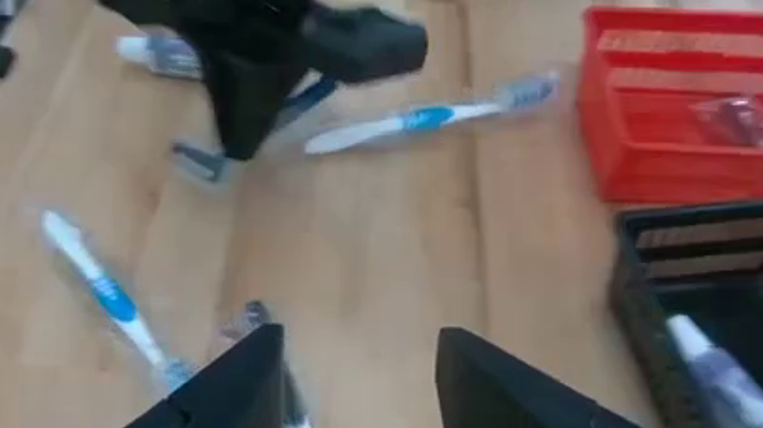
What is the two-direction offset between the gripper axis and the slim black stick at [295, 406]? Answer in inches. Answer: Left: 0.8 in, down: 4.3 in.
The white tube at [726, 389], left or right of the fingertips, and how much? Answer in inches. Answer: Right: 6.5 in.
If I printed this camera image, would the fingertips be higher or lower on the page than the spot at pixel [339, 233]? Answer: Lower.
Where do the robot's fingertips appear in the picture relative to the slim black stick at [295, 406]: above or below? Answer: Above.
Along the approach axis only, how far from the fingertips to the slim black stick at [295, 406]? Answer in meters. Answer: 0.138 m.
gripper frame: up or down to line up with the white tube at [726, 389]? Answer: Down.
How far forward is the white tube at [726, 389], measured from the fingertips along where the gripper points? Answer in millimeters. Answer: 124 mm.
